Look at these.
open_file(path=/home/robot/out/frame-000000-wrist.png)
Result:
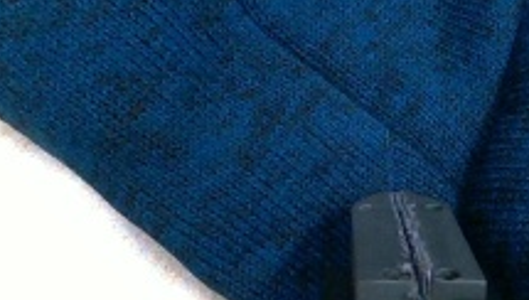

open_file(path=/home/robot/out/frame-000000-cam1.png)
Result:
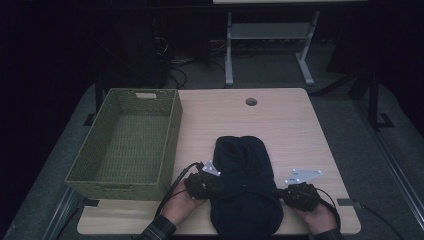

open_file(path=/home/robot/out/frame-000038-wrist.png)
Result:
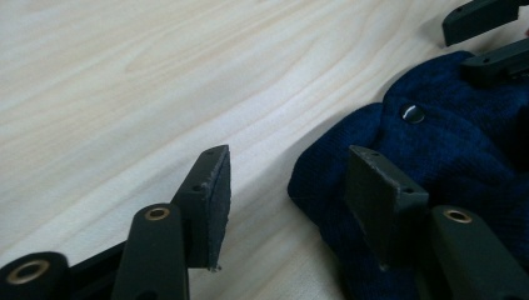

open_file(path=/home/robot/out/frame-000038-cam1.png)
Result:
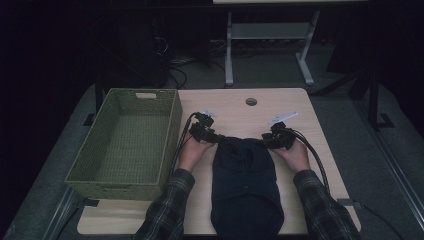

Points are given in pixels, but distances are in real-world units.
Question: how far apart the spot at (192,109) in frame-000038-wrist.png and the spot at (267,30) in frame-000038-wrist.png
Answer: approx 76 mm

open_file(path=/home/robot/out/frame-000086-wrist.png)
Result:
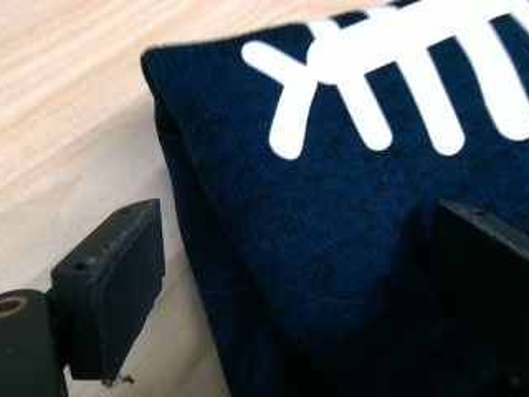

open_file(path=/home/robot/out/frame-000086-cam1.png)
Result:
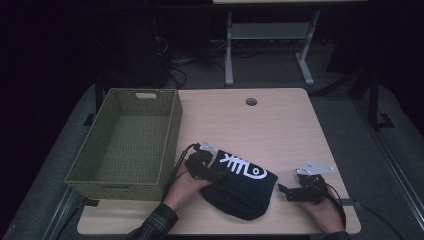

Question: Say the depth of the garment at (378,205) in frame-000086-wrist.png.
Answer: Somewhere near 95 mm.

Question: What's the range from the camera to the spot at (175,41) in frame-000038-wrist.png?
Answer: Somewhere near 162 mm.

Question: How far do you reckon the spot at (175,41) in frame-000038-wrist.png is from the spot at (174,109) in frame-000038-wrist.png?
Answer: Approximately 47 mm.

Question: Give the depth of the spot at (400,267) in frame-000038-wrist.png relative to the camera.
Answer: That's 73 mm.

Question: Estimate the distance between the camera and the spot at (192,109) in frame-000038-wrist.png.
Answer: 146 mm or so.

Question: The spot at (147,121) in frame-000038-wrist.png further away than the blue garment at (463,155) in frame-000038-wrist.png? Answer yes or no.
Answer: Yes

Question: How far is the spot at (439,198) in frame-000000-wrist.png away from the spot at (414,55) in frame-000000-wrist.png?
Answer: Best guess: 35 mm.

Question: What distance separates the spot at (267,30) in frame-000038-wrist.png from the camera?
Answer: 177 mm from the camera.

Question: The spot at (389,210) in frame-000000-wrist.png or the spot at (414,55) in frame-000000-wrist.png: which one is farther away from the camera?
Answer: The spot at (414,55) in frame-000000-wrist.png is deeper.

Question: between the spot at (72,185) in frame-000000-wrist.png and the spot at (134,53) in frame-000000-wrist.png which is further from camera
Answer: The spot at (72,185) in frame-000000-wrist.png is the farther one.

